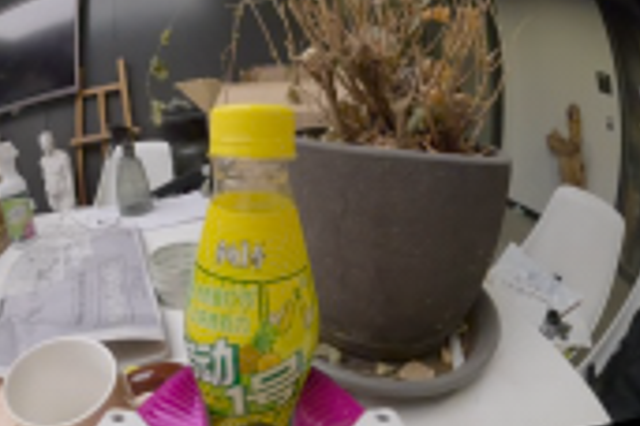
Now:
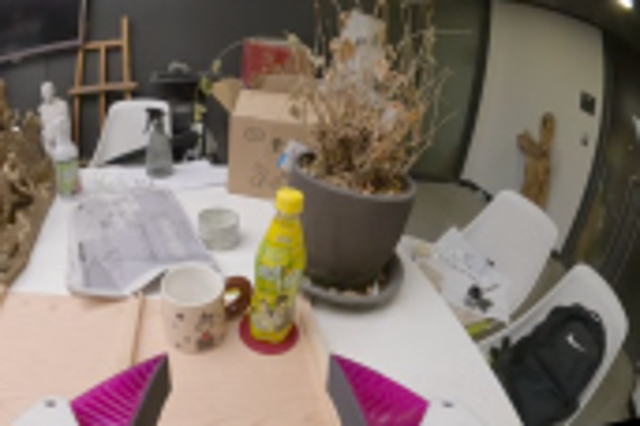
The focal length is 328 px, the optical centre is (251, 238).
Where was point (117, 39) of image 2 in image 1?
[115, 83]
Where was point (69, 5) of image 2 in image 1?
[63, 51]
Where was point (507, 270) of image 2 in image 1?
[577, 283]
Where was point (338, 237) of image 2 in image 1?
[387, 260]
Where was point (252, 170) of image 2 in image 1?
hidden
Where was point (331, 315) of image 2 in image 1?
[380, 418]
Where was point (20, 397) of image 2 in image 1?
out of view
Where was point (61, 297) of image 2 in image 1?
out of view
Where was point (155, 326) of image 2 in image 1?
out of view
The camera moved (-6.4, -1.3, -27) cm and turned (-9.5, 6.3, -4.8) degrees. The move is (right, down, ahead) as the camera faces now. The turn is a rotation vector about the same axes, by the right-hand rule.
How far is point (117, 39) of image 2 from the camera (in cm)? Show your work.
In image 1: (115, 83)
Lens distortion: too large to triangulate
Depth by eye ≈ 191.9 cm
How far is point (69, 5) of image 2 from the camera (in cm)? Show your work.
In image 1: (63, 51)
Lens distortion: too large to triangulate
Depth by eye ≈ 160.7 cm
